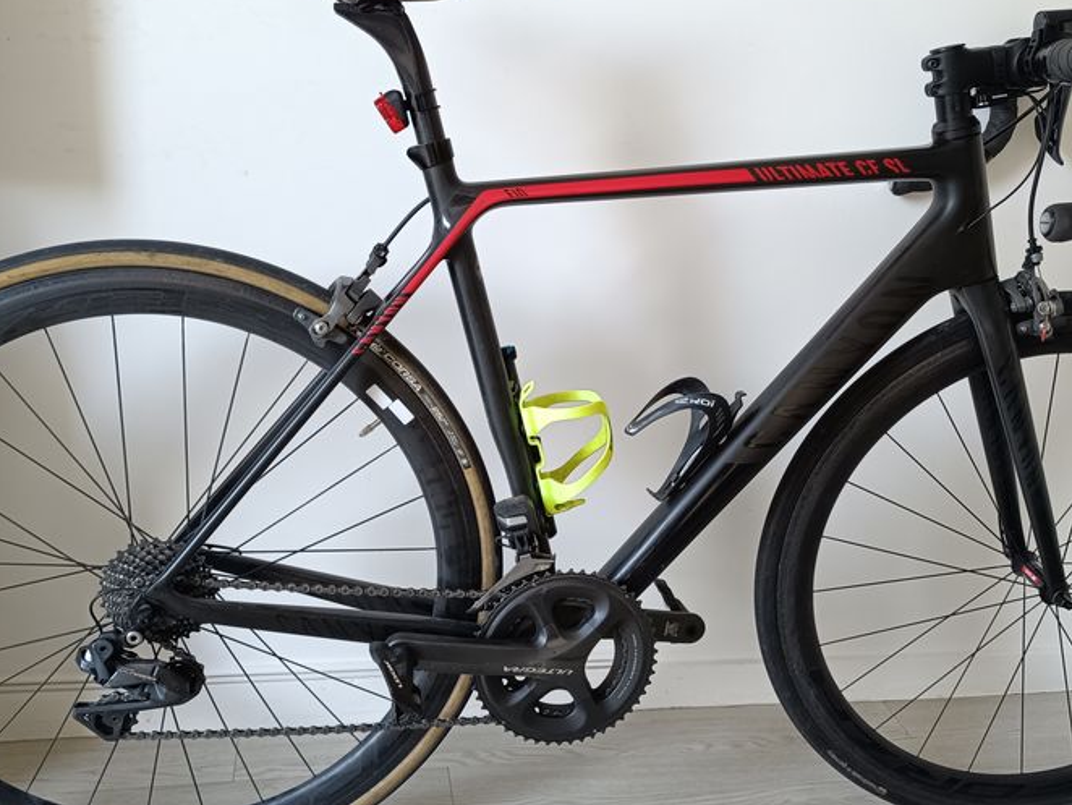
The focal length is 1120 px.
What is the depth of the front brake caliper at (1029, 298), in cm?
120.3
